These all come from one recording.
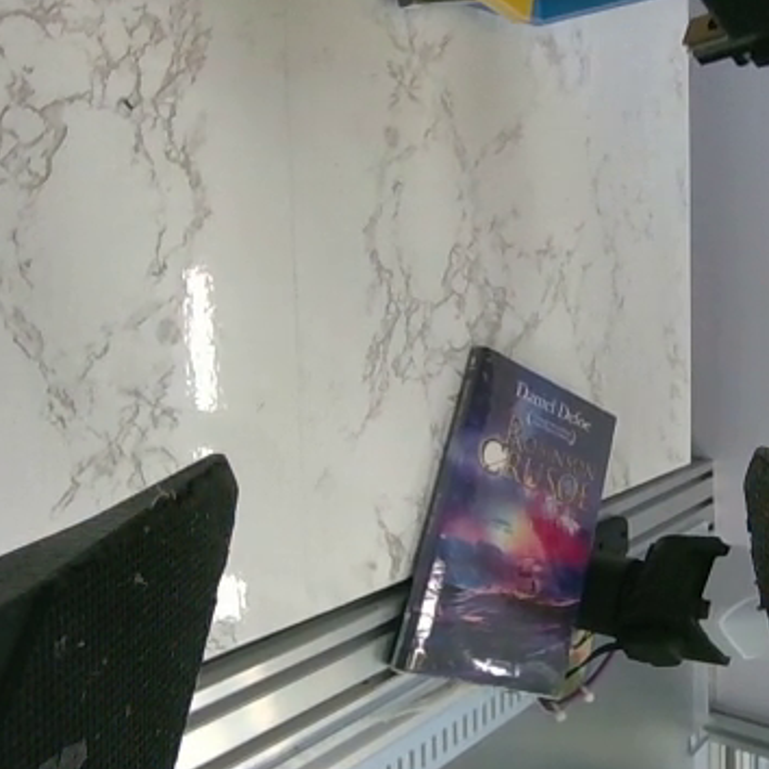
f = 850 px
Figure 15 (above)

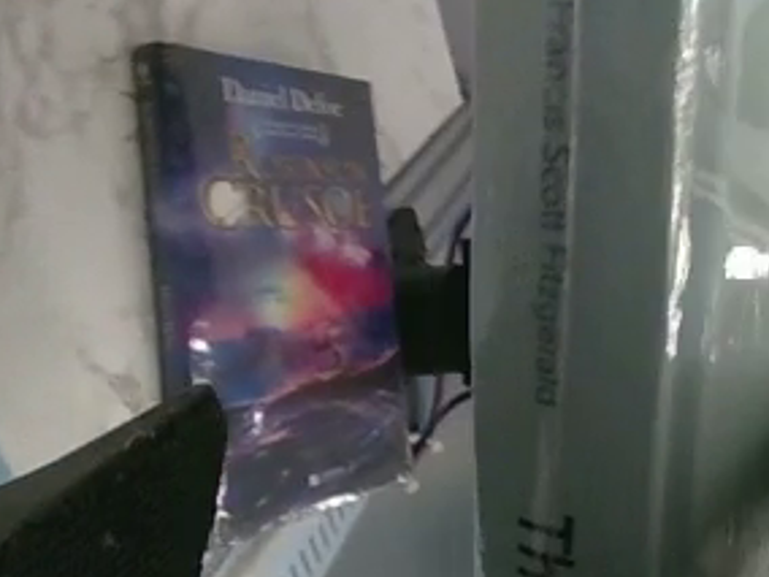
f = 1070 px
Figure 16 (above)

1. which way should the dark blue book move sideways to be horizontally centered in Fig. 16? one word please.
right
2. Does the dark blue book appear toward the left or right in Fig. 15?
right
